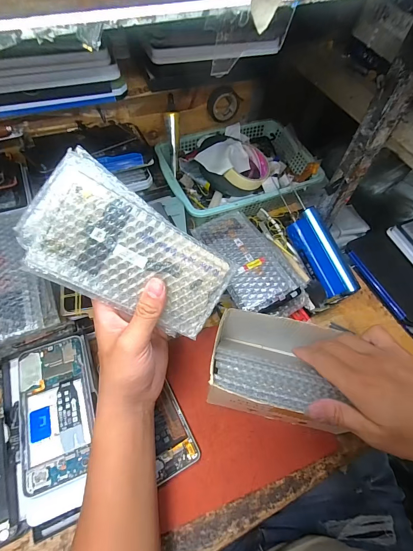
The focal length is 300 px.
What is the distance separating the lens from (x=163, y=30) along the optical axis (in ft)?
1.136

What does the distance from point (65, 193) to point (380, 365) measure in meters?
0.315

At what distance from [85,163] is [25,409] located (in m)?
0.277

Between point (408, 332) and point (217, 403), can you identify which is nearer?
point (217, 403)

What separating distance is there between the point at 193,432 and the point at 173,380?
0.065m

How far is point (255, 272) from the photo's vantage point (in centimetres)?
43.4

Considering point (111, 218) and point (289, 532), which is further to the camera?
point (289, 532)

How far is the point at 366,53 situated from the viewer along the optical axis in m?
0.399

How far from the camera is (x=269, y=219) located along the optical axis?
531 mm

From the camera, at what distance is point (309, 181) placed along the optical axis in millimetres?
521

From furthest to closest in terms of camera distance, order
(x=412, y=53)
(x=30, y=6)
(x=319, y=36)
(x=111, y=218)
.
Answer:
(x=319, y=36) > (x=412, y=53) > (x=111, y=218) > (x=30, y=6)

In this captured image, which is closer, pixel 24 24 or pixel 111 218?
pixel 24 24

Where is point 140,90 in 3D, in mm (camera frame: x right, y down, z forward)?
(-88, -247, 400)

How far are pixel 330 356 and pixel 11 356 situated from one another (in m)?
0.377

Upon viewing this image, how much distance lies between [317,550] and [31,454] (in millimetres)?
348

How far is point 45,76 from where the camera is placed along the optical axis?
0.322m

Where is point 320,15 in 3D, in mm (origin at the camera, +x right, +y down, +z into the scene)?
(158, -358, 413)

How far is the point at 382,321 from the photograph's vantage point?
18.21 inches

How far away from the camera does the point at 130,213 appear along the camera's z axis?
0.253 m

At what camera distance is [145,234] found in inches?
10.25

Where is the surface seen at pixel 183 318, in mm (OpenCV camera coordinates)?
(-23, 42, 291)

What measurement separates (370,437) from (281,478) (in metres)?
0.142

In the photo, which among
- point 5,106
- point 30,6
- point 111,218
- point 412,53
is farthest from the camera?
point 5,106
